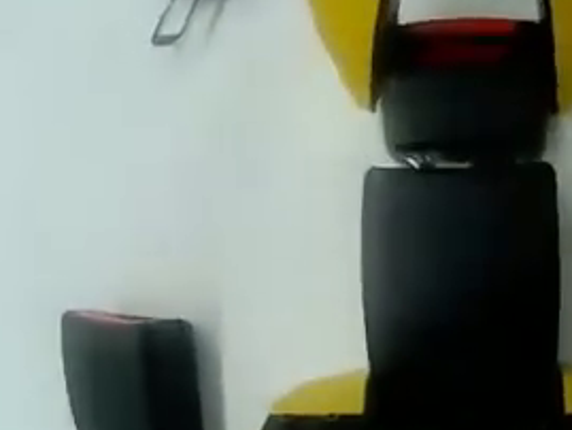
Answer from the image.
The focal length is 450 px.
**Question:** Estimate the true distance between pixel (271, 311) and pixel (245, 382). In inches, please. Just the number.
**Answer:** 1.1

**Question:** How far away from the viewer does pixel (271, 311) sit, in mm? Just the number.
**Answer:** 149

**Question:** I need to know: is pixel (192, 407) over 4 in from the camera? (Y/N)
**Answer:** Y

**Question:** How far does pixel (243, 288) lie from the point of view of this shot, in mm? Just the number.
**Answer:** 155

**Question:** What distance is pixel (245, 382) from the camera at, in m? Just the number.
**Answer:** 0.148

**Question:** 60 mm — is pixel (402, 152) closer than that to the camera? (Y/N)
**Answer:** N

